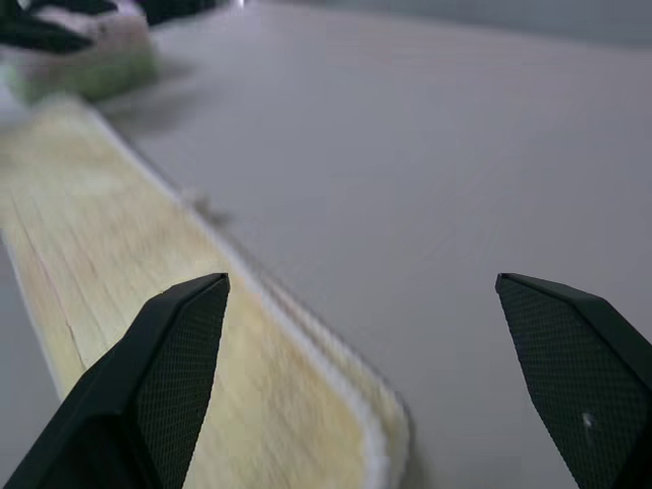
### Which one is more in the foreground, point (153, 243) or point (254, 381)?
point (254, 381)

### Please identify which of point (240, 386) and point (185, 296) is nearest the camera.
point (185, 296)

### Estimate the distance that separates point (185, 296) and point (153, 243). I need it in m. Leave out the unit.
0.199

### Checking: how far is point (326, 300) from my camera right now? I need it in m. Leave out the unit.
0.221

### Check which of point (40, 332) and point (26, 236) is farther from the camera.
point (26, 236)

